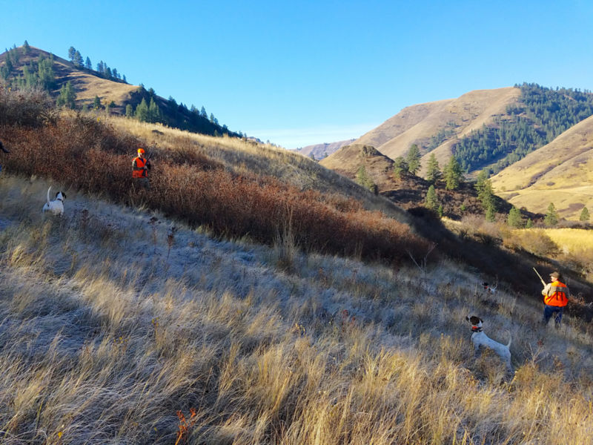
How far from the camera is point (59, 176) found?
243 inches

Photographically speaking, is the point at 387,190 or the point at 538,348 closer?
the point at 538,348

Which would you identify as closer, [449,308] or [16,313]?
[16,313]

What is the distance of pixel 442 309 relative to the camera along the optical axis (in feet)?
17.3

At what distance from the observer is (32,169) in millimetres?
5984

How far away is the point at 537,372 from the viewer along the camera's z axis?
3.49 m

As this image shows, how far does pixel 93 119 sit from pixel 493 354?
45.0 ft

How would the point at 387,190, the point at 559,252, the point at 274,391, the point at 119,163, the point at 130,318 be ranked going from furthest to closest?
1. the point at 387,190
2. the point at 559,252
3. the point at 119,163
4. the point at 130,318
5. the point at 274,391

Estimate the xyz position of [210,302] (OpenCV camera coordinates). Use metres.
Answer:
(-0.87, 0.81, 2.97)

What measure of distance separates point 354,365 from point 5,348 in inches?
91.7

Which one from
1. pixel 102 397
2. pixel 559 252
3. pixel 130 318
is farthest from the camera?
pixel 559 252

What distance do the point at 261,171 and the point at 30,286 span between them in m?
14.3

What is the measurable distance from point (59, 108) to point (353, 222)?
11.7 metres

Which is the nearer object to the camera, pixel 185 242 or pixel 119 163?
pixel 185 242

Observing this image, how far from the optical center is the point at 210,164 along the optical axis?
41.5 ft

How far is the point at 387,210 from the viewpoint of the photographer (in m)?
19.9

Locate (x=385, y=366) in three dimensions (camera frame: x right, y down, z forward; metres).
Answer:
(0.75, 1.21, 2.47)

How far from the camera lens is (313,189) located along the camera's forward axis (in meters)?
16.9

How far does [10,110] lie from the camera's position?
8.45m

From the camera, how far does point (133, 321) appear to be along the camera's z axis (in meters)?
2.26

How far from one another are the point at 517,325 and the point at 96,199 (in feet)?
30.6

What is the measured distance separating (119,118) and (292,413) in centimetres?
1972

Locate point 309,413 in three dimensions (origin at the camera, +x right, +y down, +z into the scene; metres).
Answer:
(0.08, 1.11, 1.69)
